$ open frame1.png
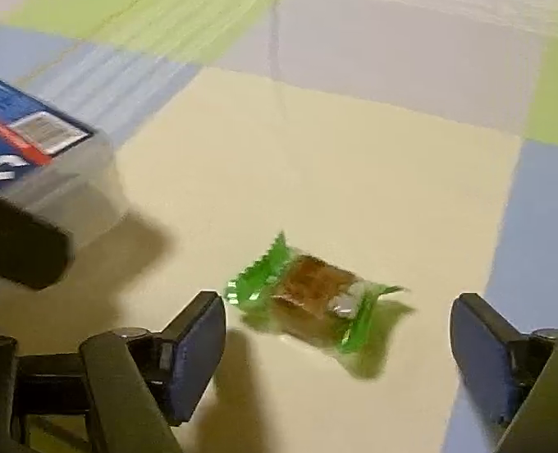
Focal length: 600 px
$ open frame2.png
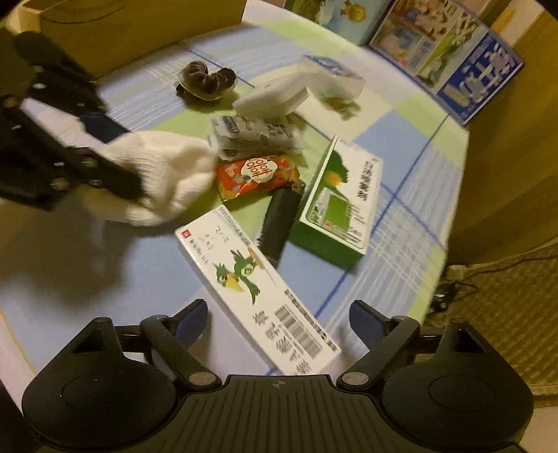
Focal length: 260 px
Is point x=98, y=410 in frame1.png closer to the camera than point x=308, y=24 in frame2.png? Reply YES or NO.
YES
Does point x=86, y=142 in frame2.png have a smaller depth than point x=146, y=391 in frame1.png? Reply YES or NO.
NO
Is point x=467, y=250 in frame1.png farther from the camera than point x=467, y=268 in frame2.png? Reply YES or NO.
NO
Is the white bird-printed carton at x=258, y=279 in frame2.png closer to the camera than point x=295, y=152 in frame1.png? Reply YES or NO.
YES
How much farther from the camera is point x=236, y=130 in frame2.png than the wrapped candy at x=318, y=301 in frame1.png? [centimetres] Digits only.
4.1
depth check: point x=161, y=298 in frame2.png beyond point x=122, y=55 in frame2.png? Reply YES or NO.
NO
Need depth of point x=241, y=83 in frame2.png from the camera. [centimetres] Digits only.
26.9
